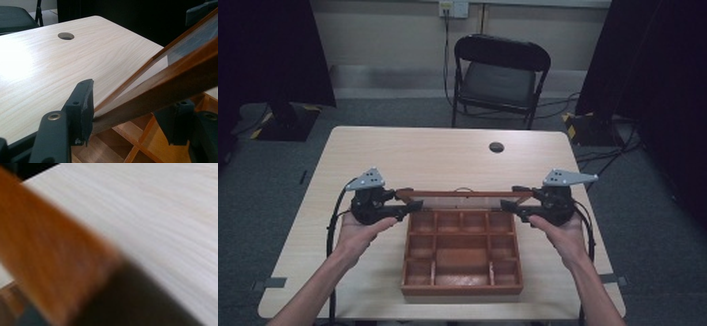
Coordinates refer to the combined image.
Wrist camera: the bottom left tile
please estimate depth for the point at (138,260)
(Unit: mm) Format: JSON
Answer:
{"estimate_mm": 396}
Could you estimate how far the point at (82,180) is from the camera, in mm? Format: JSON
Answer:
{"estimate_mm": 587}
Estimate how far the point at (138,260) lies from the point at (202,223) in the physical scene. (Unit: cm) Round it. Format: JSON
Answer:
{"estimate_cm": 9}
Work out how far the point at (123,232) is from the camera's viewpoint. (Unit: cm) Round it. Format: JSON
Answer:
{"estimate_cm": 45}
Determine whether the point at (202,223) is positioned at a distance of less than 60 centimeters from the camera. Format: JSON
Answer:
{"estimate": true}
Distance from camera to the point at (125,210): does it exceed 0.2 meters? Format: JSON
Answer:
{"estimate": true}
